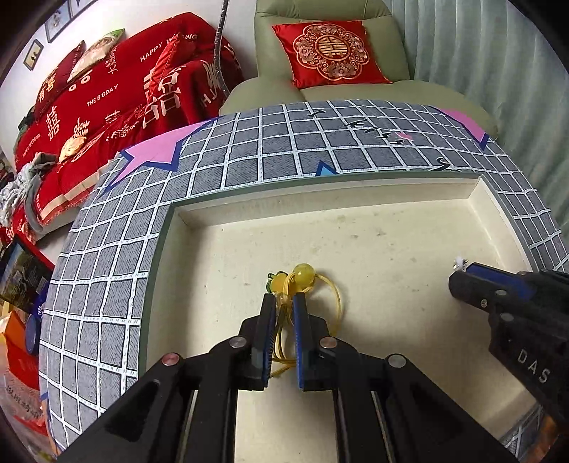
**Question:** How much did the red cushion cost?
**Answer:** I can't tell its price from a photo.

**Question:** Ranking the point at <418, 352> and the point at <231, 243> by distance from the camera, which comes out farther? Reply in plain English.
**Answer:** Farther: the point at <231, 243>

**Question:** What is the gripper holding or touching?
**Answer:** A thin yellow, stringy item

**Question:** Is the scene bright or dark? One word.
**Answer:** Bright

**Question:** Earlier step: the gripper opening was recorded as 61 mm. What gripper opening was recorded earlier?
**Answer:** 61 mm

